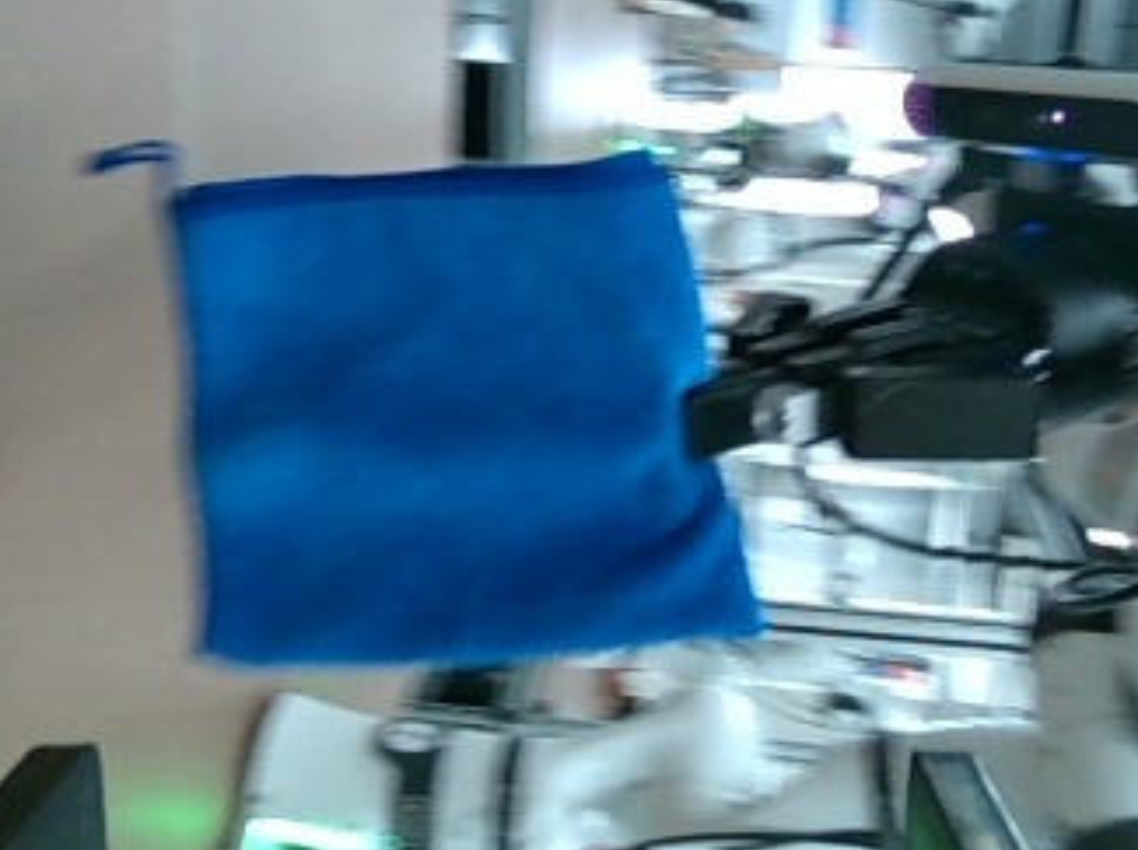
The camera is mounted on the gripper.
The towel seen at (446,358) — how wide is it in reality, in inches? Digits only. 5.4
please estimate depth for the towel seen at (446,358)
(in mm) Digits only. 384
